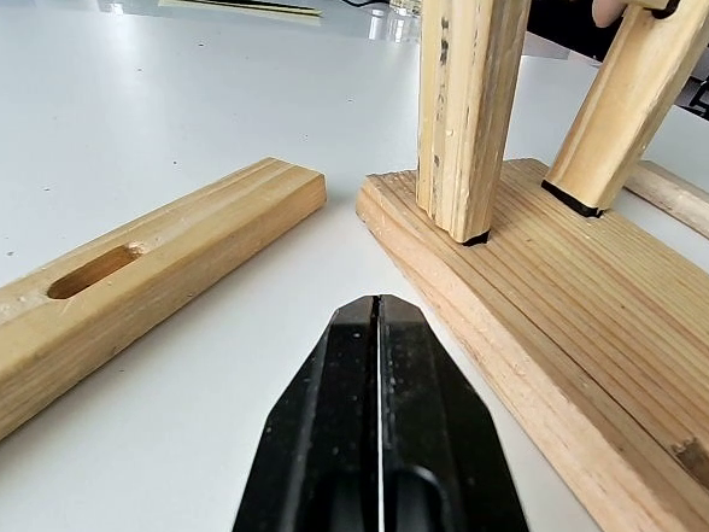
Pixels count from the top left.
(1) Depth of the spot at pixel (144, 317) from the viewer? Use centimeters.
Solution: 12.8 centimeters
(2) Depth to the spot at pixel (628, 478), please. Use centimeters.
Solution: 9.4 centimeters
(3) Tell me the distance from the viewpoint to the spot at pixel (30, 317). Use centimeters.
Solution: 10.9 centimeters
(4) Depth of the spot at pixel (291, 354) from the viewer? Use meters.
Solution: 0.134 meters
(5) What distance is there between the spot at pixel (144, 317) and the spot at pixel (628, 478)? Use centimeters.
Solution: 15.5 centimeters
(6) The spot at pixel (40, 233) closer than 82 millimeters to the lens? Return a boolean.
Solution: false
